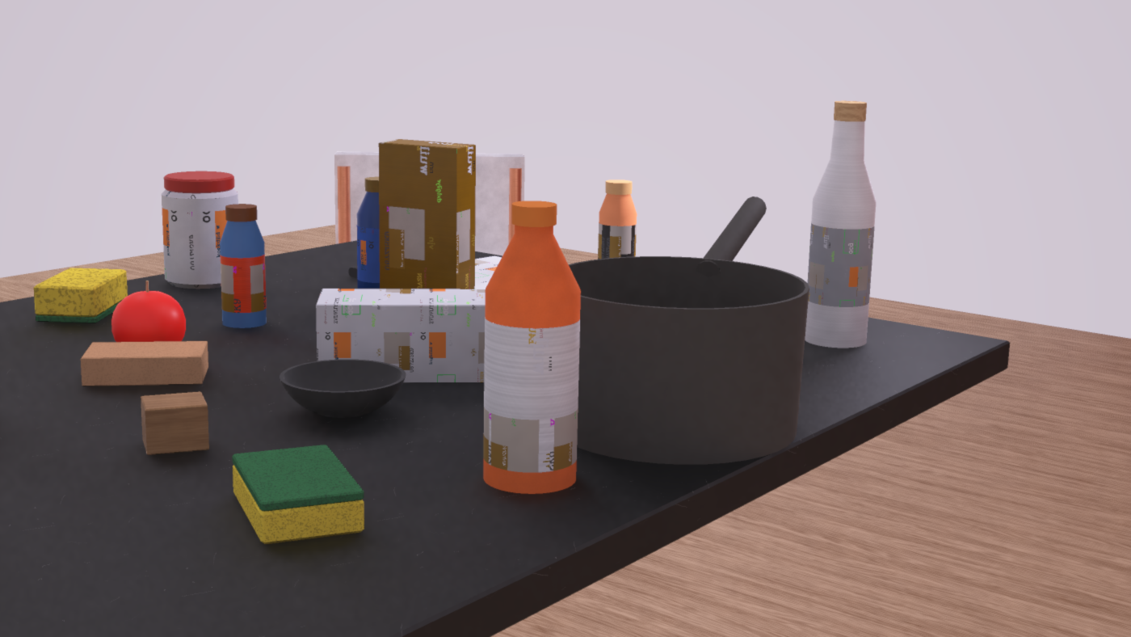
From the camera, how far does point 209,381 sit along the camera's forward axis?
122.8 centimetres

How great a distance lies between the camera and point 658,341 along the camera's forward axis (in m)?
1.02

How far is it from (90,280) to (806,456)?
748mm

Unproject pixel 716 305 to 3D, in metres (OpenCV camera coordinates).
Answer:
(0.125, -0.011, 1.206)

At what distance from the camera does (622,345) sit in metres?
1.03

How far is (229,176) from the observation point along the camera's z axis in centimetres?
159.0

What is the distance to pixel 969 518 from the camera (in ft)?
11.39

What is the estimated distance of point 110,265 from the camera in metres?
6.23

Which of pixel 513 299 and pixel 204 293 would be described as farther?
pixel 204 293

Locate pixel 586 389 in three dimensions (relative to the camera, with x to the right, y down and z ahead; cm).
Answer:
(1.5, 5.2, 106.0)

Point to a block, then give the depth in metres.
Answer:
(174,423), 1.039 metres

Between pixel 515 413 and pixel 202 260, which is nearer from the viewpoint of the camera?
pixel 515 413

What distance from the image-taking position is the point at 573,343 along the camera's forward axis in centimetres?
97.1

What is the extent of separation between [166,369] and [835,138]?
0.64m

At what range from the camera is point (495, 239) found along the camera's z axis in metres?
3.27

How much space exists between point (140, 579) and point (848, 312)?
0.77 meters

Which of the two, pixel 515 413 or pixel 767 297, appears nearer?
pixel 515 413

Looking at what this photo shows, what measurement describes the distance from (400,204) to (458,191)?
0.07 m
